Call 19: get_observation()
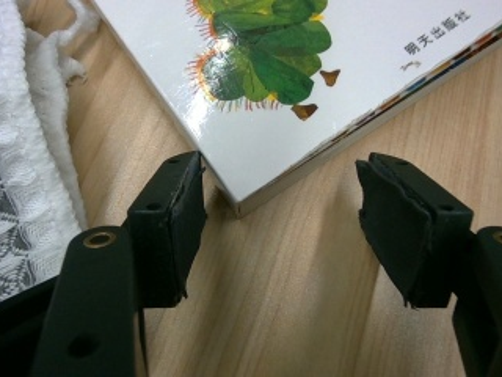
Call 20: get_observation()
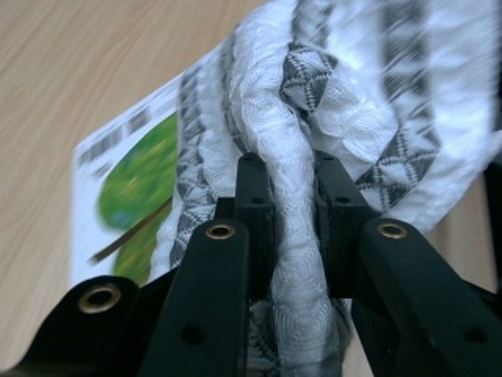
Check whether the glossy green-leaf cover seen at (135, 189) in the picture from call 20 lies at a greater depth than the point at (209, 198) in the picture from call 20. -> Yes
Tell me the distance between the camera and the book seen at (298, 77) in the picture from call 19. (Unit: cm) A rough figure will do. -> 10 centimetres
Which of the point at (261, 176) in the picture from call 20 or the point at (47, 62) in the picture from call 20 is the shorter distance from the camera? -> The point at (261, 176) in the picture from call 20
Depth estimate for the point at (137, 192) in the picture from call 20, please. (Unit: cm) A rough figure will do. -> 27 centimetres
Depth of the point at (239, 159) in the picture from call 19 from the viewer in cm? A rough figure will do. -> 10 centimetres
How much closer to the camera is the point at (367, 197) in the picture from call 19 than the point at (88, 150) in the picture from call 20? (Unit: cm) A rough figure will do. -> 20 centimetres
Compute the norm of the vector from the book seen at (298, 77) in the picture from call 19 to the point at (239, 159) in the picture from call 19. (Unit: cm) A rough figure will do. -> 3 centimetres
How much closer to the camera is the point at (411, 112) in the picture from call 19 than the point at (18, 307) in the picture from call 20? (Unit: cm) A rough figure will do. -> 11 centimetres
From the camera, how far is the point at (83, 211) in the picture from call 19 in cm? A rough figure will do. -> 11 centimetres
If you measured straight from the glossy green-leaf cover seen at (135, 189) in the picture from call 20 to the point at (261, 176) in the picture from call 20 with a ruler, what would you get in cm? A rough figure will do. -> 20 centimetres
